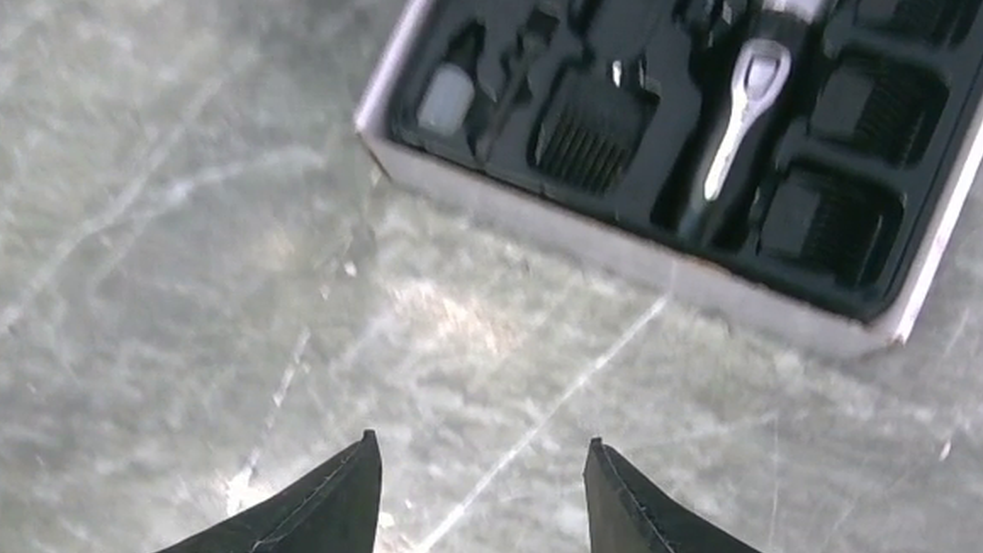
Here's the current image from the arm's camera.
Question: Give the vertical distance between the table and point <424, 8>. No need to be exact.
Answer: Measured up from the table, point <424, 8> is at 59 mm.

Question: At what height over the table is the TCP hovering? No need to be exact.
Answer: To bring its tips level with the table, the hand must descend 211 mm.

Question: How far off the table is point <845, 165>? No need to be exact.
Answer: Relative to the table, the height of point <845, 165> is 52 mm.

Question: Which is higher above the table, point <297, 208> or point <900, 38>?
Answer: The one that's higher is point <900, 38>.

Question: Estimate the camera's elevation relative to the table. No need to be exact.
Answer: The lens's height over the table is 359 mm.

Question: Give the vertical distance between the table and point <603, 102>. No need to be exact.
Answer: Measured up from the table, point <603, 102> is at 48 mm.

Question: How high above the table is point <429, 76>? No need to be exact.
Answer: Measured up from the table, point <429, 76> is at 53 mm.

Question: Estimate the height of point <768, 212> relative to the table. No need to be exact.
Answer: Measured up from the table, point <768, 212> is at 44 mm.

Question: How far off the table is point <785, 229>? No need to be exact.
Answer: Measured up from the table, point <785, 229> is at 46 mm.

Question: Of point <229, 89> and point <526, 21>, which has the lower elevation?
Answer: The one that's lower is point <229, 89>.

